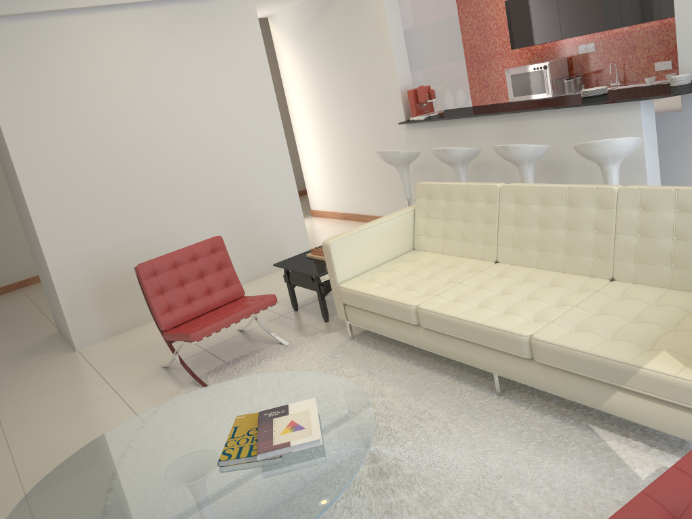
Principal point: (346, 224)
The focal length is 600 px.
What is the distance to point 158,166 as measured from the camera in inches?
214

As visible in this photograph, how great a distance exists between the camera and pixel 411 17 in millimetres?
6572

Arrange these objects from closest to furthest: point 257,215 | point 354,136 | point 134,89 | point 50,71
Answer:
point 50,71 → point 134,89 → point 257,215 → point 354,136

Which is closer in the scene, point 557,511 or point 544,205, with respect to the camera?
point 557,511

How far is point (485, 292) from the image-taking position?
3399 millimetres

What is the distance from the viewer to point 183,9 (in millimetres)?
5481

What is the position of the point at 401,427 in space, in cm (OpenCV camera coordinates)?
(28, 103, 304)

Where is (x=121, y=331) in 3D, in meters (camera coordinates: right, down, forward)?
(-2.01, 0.96, 5.36)

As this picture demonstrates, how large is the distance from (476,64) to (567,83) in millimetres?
1910

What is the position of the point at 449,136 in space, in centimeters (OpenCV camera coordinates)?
(103, -88, 595)

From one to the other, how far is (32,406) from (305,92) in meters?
4.92

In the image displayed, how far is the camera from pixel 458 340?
10.6 feet

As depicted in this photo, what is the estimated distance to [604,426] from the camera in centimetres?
274

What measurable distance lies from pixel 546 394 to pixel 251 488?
1.63m

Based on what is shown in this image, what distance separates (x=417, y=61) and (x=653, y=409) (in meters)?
5.00

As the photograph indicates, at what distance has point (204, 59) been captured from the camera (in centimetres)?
563

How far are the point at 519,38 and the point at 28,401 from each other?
716 centimetres

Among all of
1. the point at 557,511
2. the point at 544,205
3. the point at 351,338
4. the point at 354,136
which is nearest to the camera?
the point at 557,511

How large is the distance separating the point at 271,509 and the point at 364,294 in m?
1.88

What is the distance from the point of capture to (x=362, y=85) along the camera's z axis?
679 cm

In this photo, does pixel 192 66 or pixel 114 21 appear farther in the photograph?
pixel 192 66

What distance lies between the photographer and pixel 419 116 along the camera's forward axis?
6.11 meters

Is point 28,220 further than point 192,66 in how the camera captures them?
No
